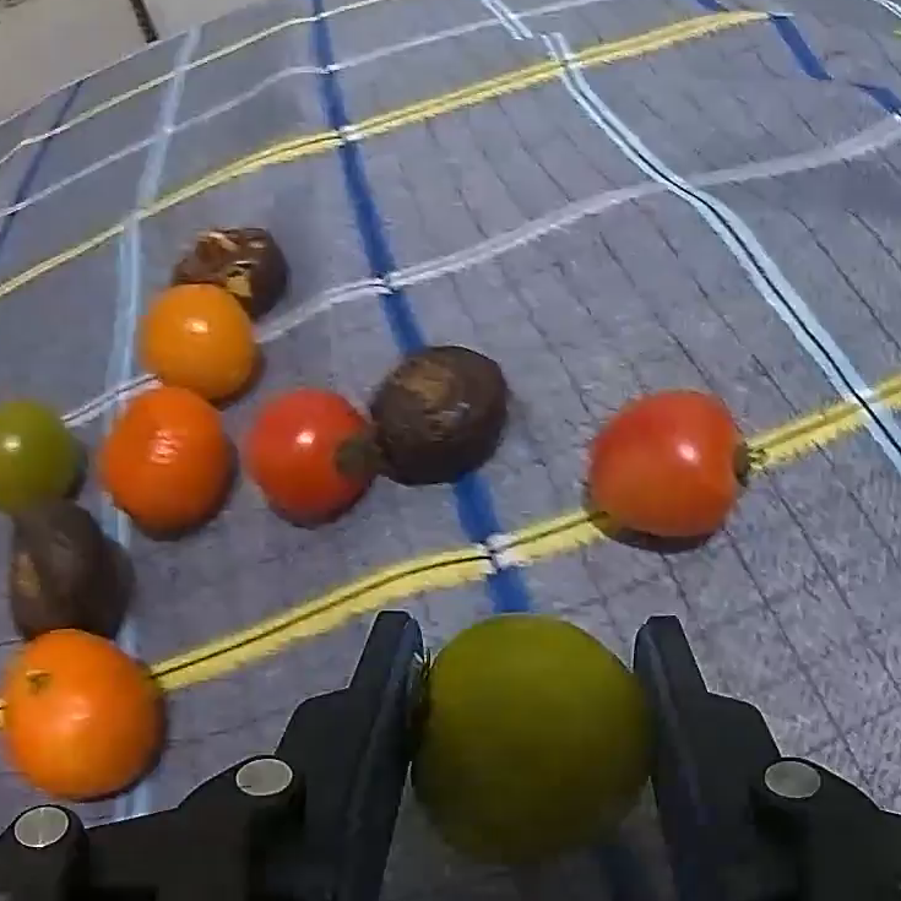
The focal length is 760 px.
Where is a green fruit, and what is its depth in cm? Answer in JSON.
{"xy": [531, 756], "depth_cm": 9.5}
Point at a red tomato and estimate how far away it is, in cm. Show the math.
Pixel: (667, 463)
Edge pixels: (590, 465), (747, 465)
Apparent size = 747 − 590 = 157 px
True size ≈ 3.4 cm
Depth = focal length × true size / apparent size = 760 × 3.4 / 157 = 16.5 cm
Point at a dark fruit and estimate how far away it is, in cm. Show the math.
Pixel: (443, 402)
Edge pixels: (374, 427), (506, 400)
Apparent size = √((506 − 374)² + (427 − 400)²) = 135 px
True size ≈ 3.2 cm
Depth = focal length × true size / apparent size = 760 × 3.2 / 135 = 18.0 cm
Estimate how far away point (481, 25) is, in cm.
37.4
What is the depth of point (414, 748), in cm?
10.3
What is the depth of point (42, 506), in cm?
17.0
